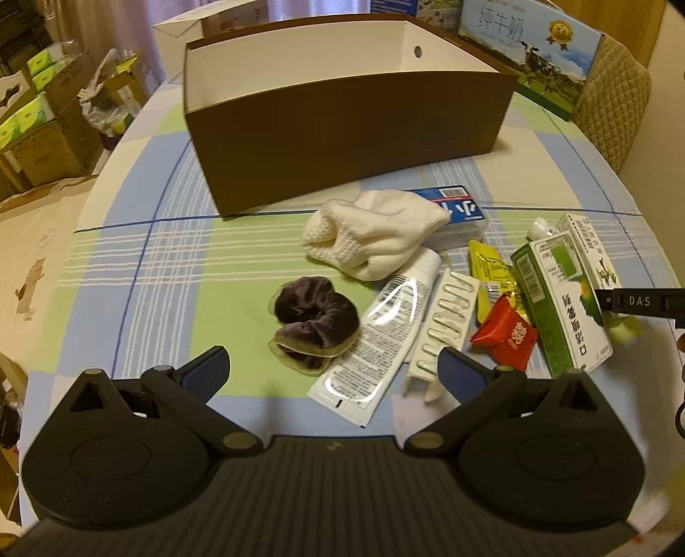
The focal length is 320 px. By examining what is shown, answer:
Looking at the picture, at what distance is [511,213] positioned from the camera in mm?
302

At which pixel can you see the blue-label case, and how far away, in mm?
(458, 210), 263 mm

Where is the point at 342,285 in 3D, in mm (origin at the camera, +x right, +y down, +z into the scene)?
(6, 11, 257)

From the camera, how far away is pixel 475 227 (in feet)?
0.86

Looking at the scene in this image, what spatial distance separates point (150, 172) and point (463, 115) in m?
0.37

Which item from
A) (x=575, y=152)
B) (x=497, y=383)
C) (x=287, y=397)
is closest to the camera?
(x=497, y=383)

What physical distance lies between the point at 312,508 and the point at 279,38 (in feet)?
1.60

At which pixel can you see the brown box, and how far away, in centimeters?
(351, 128), 26.0 centimeters

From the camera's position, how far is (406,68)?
450mm

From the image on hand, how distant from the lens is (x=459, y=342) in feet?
0.60

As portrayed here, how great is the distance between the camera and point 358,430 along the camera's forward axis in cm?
19.3

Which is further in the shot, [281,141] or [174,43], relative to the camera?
[174,43]

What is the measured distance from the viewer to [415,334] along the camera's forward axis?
21.6 cm

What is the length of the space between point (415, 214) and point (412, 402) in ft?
0.43

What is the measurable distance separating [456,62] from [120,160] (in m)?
0.48

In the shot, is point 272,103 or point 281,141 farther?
point 281,141

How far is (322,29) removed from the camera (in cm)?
36.6

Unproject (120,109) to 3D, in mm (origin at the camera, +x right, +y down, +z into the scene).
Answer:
(-689, -525, 761)

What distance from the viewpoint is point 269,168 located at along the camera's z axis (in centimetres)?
26.5
